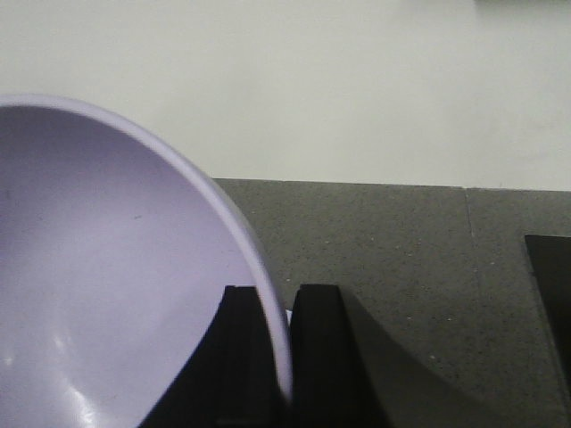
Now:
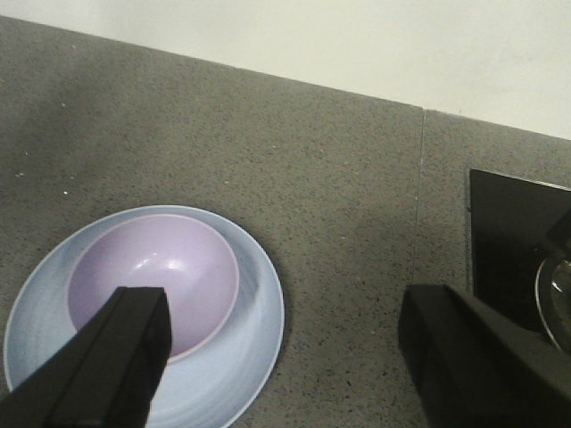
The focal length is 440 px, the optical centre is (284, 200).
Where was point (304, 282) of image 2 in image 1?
hidden
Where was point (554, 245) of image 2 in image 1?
out of view
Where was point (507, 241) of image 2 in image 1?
out of view
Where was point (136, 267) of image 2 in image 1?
hidden
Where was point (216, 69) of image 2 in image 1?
[266, 185]
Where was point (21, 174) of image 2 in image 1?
hidden
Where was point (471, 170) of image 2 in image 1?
[526, 236]
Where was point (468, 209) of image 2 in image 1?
[533, 274]
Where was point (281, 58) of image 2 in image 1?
[321, 165]
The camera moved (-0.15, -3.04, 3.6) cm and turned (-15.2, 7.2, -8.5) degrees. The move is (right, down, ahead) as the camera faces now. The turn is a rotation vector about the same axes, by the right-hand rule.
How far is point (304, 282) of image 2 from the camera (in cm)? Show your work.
In image 1: hidden, so can't triangulate
Depth ≈ 43.4 cm
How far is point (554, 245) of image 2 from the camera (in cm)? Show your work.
In image 1: out of view, so can't triangulate
Depth ≈ 47.5 cm
